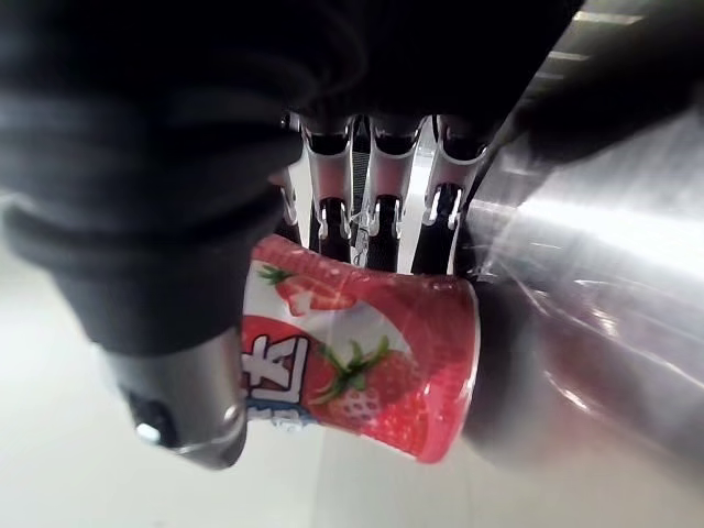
Input: distance camera the surface at x=655, y=512
No need to be exact.
Output: Roughly 3 inches
Input: What's the distance from my viewpoint to the surface at x=139, y=216? No need to be exact.
Output: Roughly 2 inches
Input: Give me the direct distance from the surface at x=153, y=426 to the surface at x=655, y=512. No need to be exact.
Output: Roughly 5 inches
Input: How long would a straight line from the surface at x=139, y=216 to the surface at x=603, y=29 be? No need to be exact.
Output: Roughly 4 inches
Input: Is the surface at x=514, y=409 further back in the scene than the surface at x=656, y=491? (yes/no)
Output: Yes
Input: If you measured from the camera, would the surface at x=153, y=426 or the surface at x=585, y=193 be closer?
Output: The surface at x=153, y=426
Input: Please report the distance between the lens and the surface at x=603, y=29. No need to be exact.
Output: Roughly 3 inches
